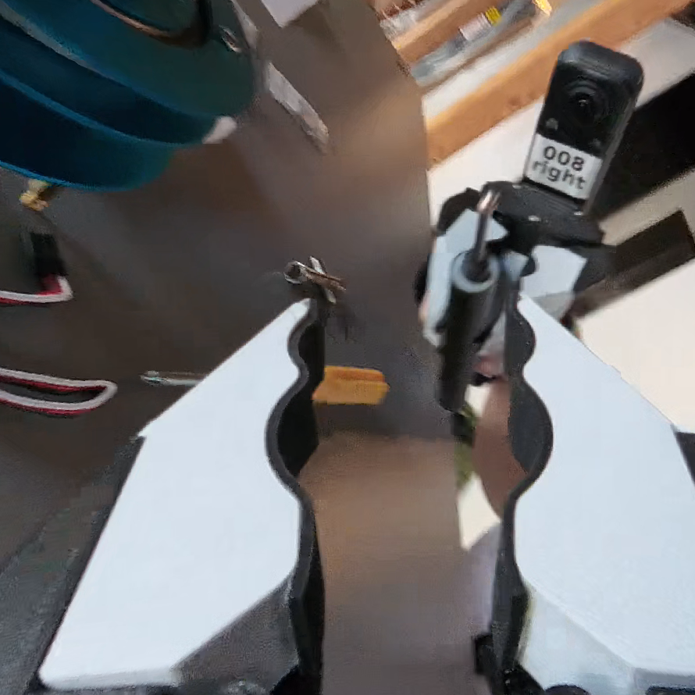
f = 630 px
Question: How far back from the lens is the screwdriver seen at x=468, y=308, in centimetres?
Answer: ~21.7cm

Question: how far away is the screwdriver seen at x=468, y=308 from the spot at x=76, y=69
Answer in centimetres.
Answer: ~13.8cm

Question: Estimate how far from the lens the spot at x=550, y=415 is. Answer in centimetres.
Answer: ~9.3cm

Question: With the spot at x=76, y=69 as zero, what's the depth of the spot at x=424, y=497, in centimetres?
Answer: ~19.5cm

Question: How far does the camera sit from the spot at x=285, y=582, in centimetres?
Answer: ~7.3cm

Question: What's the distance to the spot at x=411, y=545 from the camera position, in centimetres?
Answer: ~28.0cm

